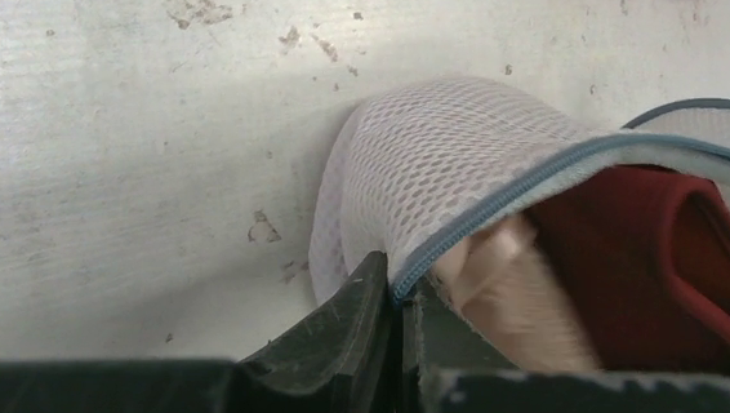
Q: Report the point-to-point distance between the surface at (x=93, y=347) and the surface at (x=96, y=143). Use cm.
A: 6.4
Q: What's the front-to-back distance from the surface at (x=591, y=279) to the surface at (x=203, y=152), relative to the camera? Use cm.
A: 4.6
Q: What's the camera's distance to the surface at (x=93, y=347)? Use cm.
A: 18.4
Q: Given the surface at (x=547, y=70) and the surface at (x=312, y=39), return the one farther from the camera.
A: surface at (x=547, y=70)
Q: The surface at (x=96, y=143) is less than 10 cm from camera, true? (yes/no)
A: no
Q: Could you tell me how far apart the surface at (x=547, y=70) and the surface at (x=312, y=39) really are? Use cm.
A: 14.7
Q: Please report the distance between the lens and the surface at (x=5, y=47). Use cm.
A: 16.6
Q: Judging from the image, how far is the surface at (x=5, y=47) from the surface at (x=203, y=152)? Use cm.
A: 6.2
